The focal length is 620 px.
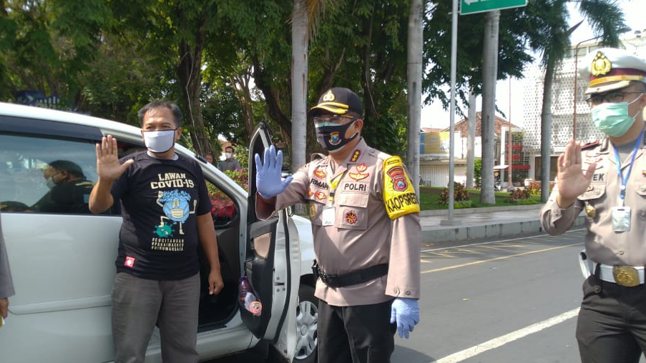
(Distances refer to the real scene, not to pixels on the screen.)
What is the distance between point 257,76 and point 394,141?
508 centimetres

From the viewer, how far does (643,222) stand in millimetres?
2531

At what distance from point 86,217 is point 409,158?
47.6 feet

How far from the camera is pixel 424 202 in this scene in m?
20.2

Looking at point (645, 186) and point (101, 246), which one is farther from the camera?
point (101, 246)

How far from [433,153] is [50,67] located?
18105 millimetres

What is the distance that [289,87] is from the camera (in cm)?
2141

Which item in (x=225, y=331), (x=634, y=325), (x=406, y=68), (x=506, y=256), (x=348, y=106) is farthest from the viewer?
(x=406, y=68)

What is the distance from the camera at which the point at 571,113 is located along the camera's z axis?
5258cm

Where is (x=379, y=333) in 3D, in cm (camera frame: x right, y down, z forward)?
(26, 72, 292)

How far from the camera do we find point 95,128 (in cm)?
332

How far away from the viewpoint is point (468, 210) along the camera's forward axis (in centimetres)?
1934

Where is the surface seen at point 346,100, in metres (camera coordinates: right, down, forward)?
(0.11, -0.40, 3.04)

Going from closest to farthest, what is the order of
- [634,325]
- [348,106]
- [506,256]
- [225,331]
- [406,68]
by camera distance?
[634,325] < [348,106] < [225,331] < [506,256] < [406,68]

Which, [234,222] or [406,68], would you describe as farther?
[406,68]

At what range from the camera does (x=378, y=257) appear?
2973 millimetres

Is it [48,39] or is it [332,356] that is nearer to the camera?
[332,356]

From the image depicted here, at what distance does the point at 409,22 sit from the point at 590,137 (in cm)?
3866

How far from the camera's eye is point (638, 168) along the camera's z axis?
2575 millimetres

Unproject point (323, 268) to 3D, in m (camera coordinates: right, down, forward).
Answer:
(0.00, 0.43, 3.09)

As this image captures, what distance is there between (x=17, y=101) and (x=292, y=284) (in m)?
10.6

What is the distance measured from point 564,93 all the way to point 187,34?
153 feet

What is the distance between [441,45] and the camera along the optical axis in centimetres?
1997
